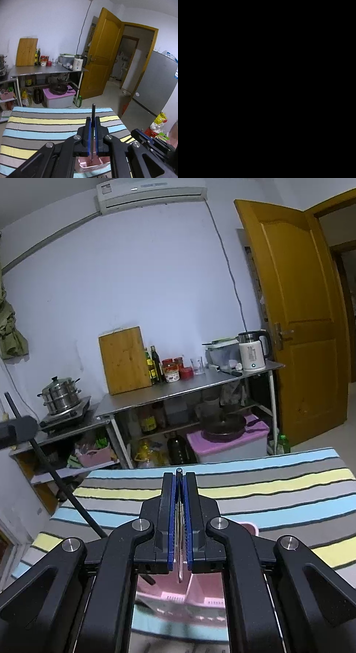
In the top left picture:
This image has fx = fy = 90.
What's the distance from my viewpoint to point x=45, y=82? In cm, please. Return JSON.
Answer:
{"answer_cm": 141.8}
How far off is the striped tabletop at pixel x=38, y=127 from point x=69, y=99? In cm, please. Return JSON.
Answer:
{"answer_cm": 114.0}
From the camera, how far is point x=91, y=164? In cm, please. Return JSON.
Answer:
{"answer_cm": 27.7}
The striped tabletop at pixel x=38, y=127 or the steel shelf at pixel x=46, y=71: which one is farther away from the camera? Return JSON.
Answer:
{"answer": "steel shelf"}
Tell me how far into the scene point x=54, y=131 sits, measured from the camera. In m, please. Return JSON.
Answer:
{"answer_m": 0.396}
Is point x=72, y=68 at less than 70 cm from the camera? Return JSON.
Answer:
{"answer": false}
